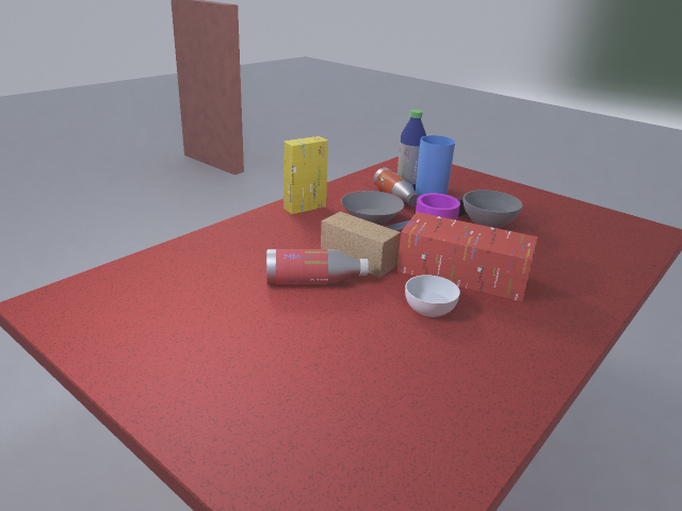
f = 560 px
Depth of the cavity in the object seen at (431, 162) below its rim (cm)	13.8cm
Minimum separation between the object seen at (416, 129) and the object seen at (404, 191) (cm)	1.4cm
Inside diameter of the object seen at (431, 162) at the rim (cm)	7.4cm
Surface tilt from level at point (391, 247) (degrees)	90 deg
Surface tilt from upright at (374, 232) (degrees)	89 deg
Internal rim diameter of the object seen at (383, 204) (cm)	13.5cm
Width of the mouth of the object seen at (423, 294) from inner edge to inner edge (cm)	8.5cm
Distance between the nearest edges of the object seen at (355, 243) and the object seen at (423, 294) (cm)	7.5cm
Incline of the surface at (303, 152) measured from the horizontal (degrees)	90 deg
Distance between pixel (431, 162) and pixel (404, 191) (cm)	9.0cm
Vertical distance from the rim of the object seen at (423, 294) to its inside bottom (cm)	2.8cm
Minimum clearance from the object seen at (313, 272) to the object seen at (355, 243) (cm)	1.8cm
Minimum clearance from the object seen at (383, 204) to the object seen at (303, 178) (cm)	4.5cm
